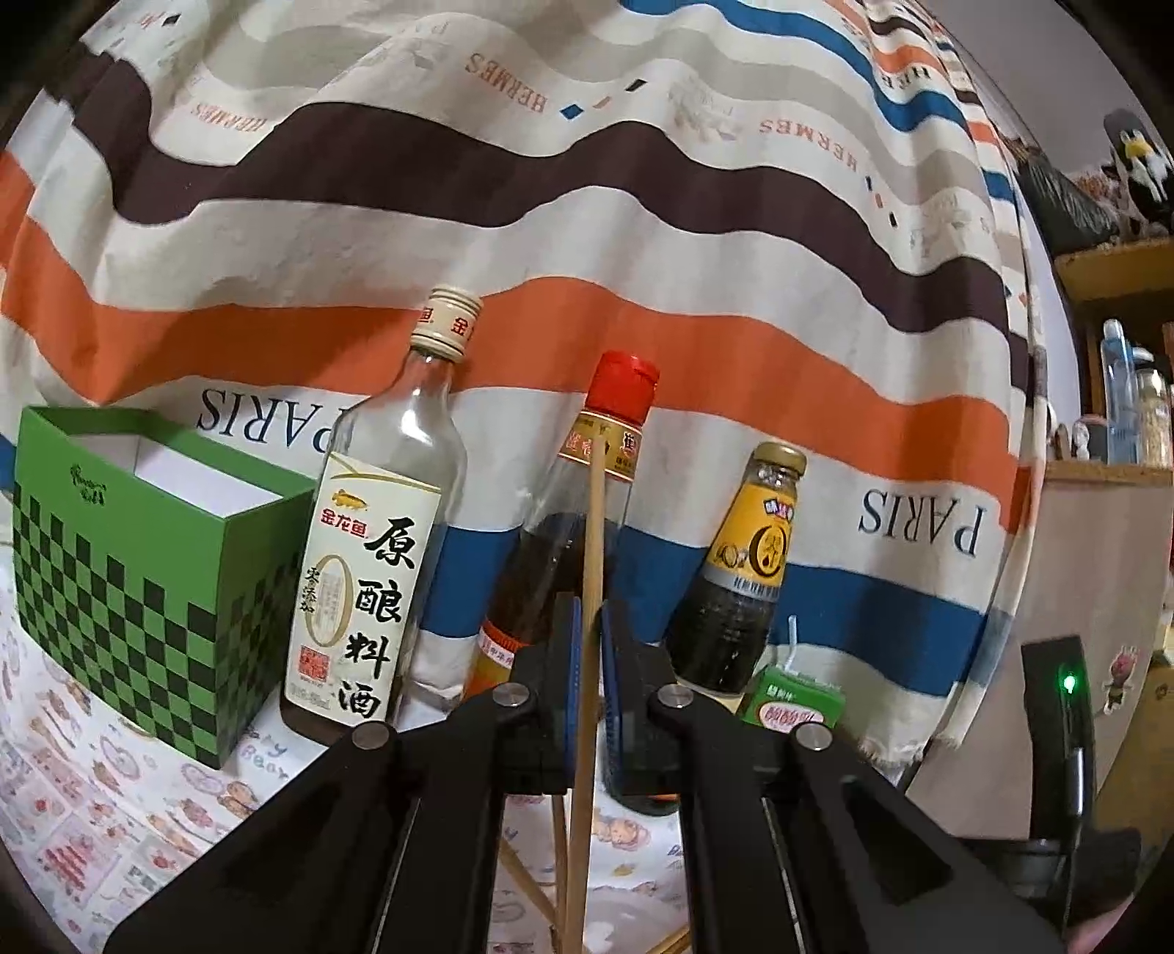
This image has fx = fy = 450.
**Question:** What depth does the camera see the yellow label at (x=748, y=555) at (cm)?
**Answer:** 23.8 centimeters

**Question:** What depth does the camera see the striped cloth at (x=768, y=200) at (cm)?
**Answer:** 24.1 centimeters

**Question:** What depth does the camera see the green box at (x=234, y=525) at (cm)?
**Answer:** 13.2 centimeters

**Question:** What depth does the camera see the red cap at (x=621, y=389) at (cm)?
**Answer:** 23.0 centimeters

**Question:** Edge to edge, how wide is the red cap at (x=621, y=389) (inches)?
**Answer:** 1.3 inches

